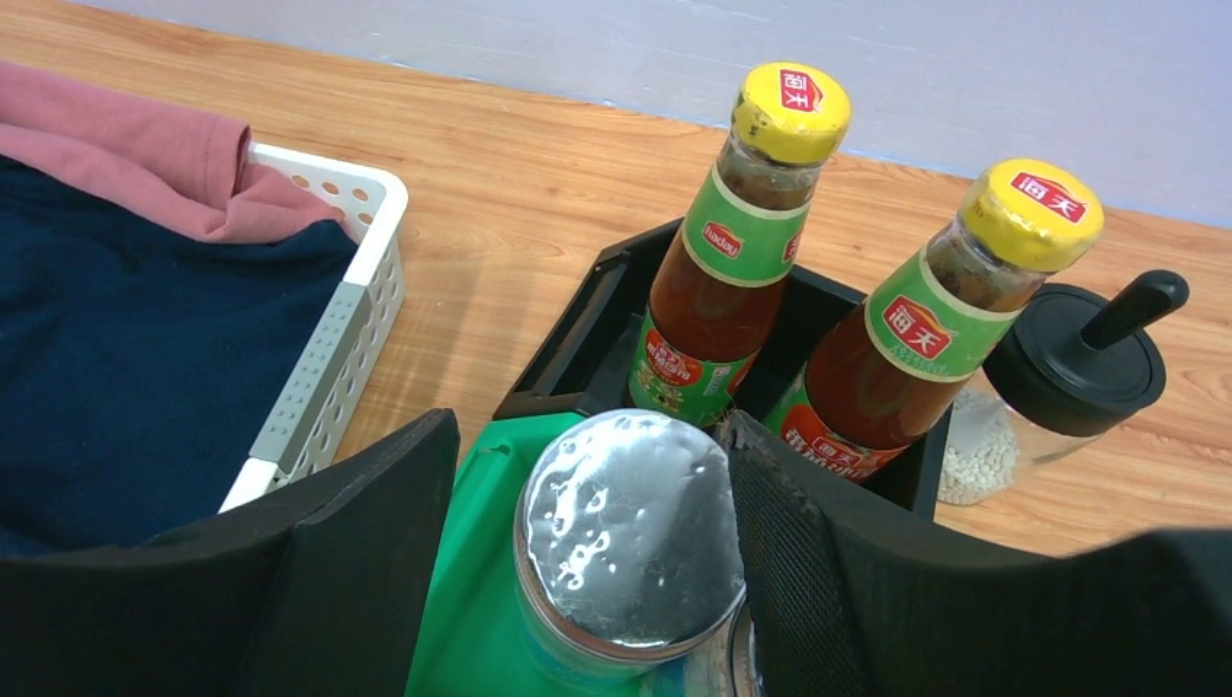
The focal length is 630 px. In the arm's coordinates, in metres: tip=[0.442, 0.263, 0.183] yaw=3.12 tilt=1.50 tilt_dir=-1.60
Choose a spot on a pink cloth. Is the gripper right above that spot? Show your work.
Pink cloth: pixel (151, 153)
Spot straight below the gripper: (583, 439)
Error right in the picture ~ -0.198 m
Error up in the picture ~ 0.163 m
Picture right, in the arm's axes = (cos(yaw), sin(yaw)) = (cos(3.12), sin(3.12)) = (-1.000, 0.022)
Picture up, in the arm's axes = (-sin(yaw), cos(yaw)) = (-0.022, -1.000)
Move = error right * picture right + error up * picture up = -0.198 * (-1.000, 0.022) + 0.163 * (-0.022, -1.000) = (0.194, -0.167) m
Goal = tip + move = (0.442, 0.263) + (0.194, -0.167) = (0.636, 0.096) m
Distance to move = sqrt(0.194**2 + (-0.167)**2) = 0.256 m
Lined up (within 0.02 m)? 0.256 >= 0.02, so no
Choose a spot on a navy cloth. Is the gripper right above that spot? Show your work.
Navy cloth: pixel (156, 323)
Spot straight below the gripper: (583, 439)
Error right in the picture ~ -0.181 m
Error up in the picture ~ 0.091 m
Picture right, in the arm's axes = (cos(yaw), sin(yaw)) = (cos(3.12), sin(3.12)) = (-1.000, 0.022)
Picture up, in the arm's axes = (-sin(yaw), cos(yaw)) = (-0.022, -1.000)
Move = error right * picture right + error up * picture up = -0.181 * (-1.000, 0.022) + 0.091 * (-0.022, -1.000) = (0.179, -0.095) m
Goal = tip + move = (0.442, 0.263) + (0.179, -0.095) = (0.621, 0.168) m
Distance to move = sqrt(0.179**2 + (-0.095)**2) = 0.203 m
Lined up (within 0.02 m)? 0.203 >= 0.02, so no
